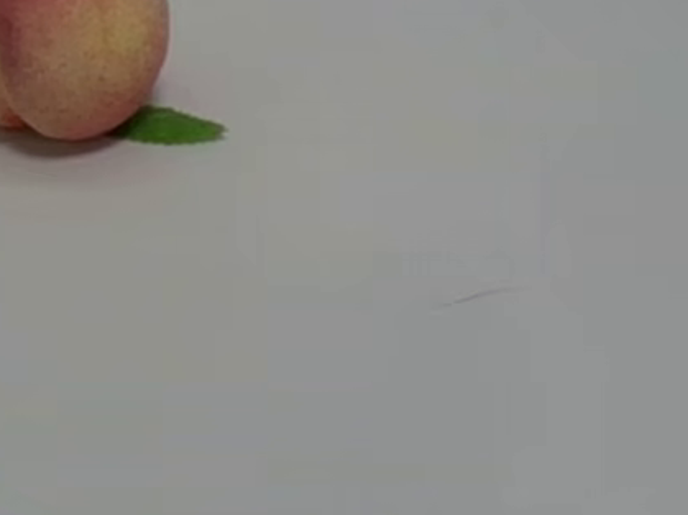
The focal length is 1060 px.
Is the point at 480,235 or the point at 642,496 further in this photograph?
the point at 480,235

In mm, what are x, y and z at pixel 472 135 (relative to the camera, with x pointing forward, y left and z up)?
(335, -39, 37)

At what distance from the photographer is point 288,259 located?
0.923ft

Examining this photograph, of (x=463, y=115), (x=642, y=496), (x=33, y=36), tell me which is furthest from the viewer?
(x=463, y=115)

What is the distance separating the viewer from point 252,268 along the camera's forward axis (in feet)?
0.912

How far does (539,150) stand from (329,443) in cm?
13.7

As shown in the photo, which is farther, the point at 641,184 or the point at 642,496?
the point at 641,184

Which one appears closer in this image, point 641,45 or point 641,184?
point 641,184

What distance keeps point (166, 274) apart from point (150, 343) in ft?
0.085

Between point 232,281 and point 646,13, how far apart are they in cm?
21.8

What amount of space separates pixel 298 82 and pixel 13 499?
184 millimetres

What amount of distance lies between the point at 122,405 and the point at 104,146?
107mm

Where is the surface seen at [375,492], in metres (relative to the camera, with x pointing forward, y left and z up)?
(0.222, -0.006, -0.050)

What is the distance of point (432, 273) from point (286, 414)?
0.212 feet

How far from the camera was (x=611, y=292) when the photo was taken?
28.1 centimetres

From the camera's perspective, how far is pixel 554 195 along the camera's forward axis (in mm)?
313

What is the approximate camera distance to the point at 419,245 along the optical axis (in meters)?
0.290

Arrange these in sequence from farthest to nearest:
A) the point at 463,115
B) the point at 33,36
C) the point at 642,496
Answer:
1. the point at 463,115
2. the point at 33,36
3. the point at 642,496

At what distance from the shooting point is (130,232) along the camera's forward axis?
287 millimetres

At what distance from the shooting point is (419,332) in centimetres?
26.3

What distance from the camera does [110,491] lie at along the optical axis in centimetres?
21.7

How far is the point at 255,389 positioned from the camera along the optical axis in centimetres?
24.4

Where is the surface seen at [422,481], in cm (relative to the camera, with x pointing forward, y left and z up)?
(22.5, -1.7, -4.8)
